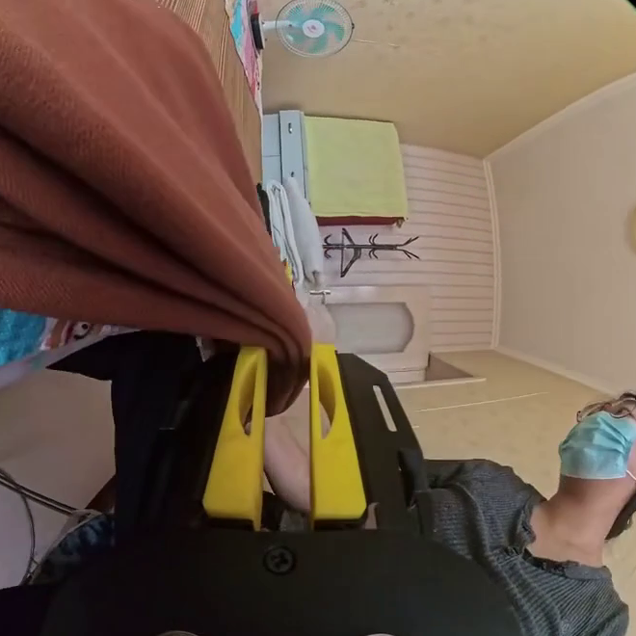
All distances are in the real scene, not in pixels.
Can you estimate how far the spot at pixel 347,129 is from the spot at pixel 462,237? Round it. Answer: 1.7 metres
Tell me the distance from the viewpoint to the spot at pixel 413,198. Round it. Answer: 2.8 metres
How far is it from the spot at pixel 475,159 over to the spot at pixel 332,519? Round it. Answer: 4.0 metres
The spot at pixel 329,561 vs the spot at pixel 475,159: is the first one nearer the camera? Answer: yes
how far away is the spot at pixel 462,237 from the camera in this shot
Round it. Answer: 2.9 metres
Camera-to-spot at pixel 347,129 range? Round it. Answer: 2.3 metres
